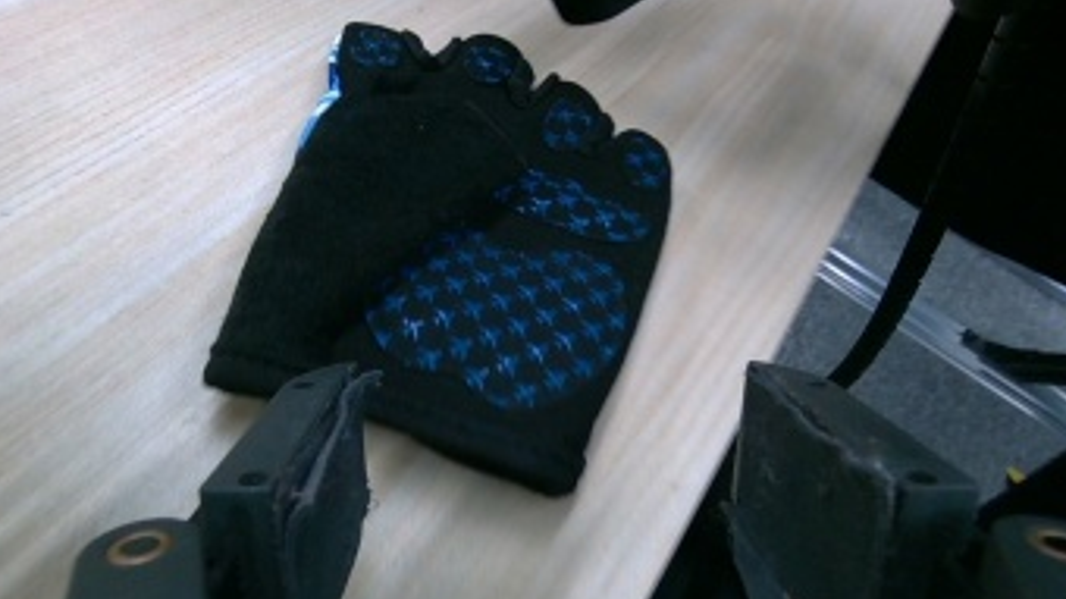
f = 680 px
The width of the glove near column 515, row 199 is 7.6 centimeters.
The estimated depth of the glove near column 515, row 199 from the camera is 15.3 centimeters.
